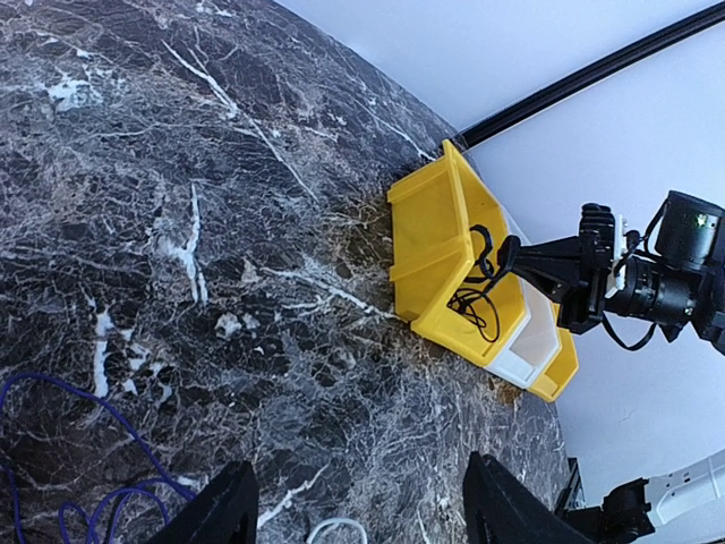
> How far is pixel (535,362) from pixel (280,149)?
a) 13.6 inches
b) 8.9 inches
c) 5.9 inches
a
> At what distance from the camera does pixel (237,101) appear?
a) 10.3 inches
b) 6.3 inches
a
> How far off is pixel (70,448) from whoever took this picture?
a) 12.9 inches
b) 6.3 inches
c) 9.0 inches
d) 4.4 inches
d
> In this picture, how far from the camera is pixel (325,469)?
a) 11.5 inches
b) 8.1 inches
b
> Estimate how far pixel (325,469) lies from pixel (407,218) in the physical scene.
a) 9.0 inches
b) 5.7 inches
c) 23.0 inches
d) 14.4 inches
a
